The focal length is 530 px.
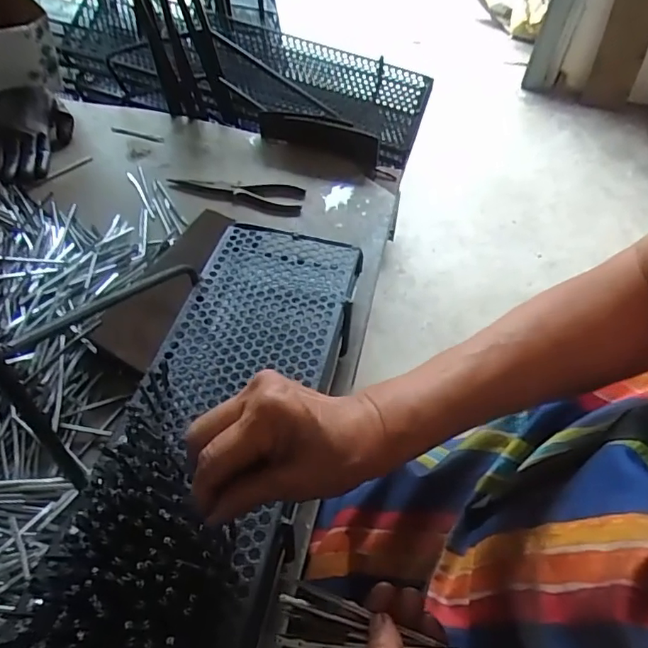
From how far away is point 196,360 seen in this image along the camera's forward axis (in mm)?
466

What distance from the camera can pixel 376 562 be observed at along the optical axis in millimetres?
432

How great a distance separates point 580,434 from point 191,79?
2.495ft

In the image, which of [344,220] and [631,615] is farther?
[344,220]

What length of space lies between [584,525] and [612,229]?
149.6cm

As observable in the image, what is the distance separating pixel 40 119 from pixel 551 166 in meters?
1.60

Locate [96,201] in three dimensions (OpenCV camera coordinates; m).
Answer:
(-0.303, -0.163, 0.708)

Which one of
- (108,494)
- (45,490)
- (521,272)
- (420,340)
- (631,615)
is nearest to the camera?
(631,615)

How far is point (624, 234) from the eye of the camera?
1530 mm

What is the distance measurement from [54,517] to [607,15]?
2471 millimetres

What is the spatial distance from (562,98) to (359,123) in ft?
5.25

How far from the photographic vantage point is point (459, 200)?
67.88 inches

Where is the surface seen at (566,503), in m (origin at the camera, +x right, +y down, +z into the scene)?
(0.138, 0.102, 0.303)

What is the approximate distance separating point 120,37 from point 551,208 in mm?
1332

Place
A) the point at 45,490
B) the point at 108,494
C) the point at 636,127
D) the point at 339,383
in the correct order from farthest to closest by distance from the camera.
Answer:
the point at 636,127 → the point at 339,383 → the point at 45,490 → the point at 108,494

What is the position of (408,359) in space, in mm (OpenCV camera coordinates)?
(189, 78, 1187)

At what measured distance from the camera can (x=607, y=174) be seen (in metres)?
1.74

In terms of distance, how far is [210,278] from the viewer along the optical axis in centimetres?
53.2

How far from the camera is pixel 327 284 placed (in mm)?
530

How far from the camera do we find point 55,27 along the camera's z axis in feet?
4.36

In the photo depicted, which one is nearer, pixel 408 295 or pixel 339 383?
pixel 339 383

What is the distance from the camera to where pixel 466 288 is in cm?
139.0
